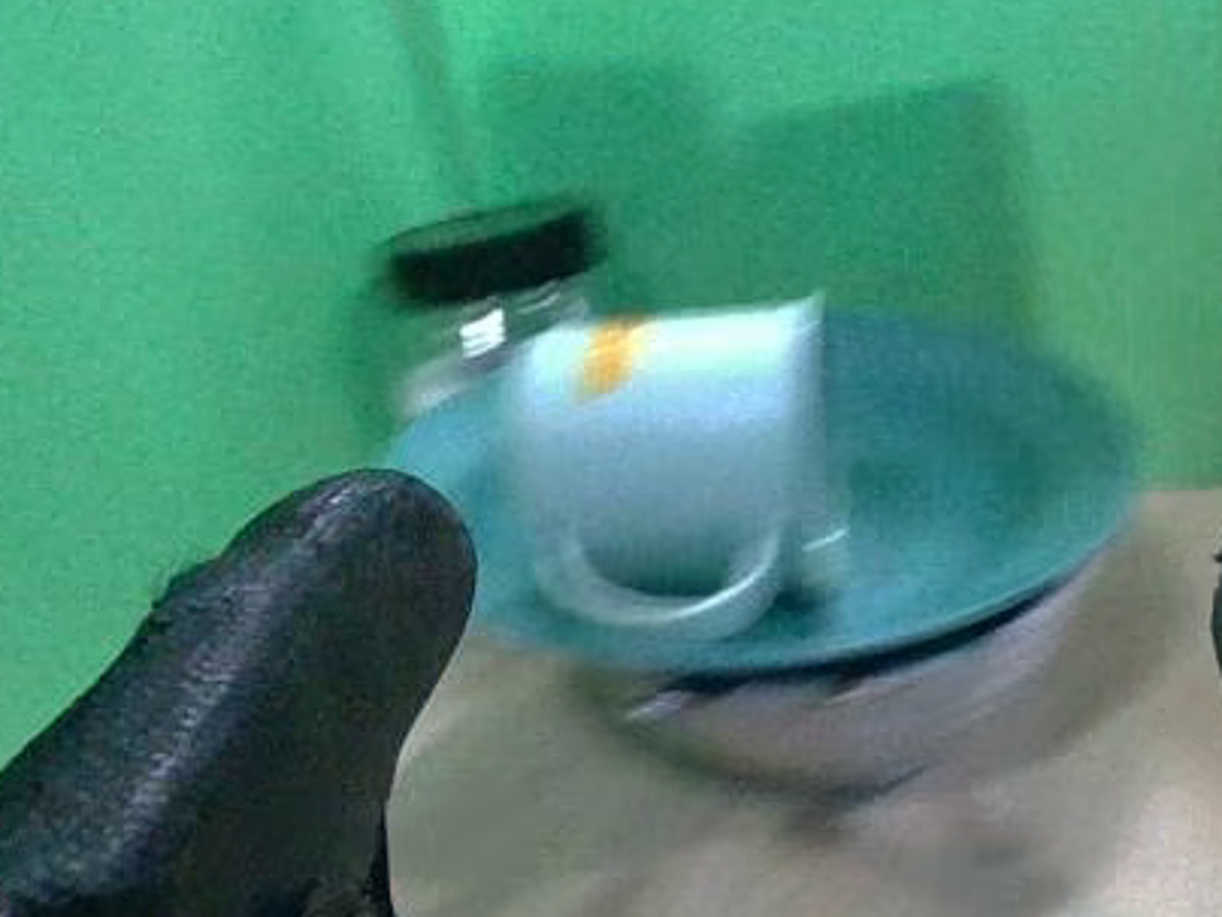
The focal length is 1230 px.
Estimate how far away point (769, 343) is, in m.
0.306
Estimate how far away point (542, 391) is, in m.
0.314
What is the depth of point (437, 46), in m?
0.538
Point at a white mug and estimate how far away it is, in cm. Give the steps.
Location: (679, 500)
Opposite edges: (657, 319), (690, 638)
Apparent size = √((690 - 657)² + (638 - 319)²) = 321 px
Real size ≈ 8.3 cm
Distance = focal length × real size / apparent size = 1230 × 8.3 / 321 = 31.8 cm
